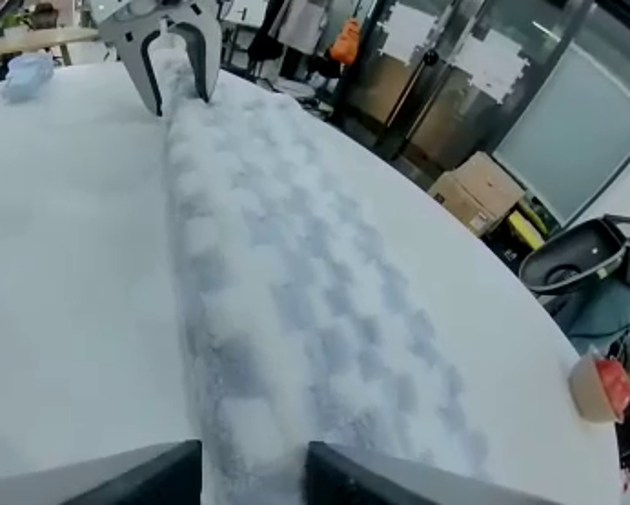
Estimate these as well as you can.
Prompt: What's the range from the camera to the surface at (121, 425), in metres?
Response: 0.08 m.

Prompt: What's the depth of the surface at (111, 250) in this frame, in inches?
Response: 6 in.

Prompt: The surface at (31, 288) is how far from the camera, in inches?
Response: 4 in.

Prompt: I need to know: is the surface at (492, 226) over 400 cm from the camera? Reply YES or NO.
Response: NO.

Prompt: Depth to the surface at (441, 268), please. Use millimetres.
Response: 308 mm.

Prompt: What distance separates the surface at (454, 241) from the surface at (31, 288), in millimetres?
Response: 457 mm.

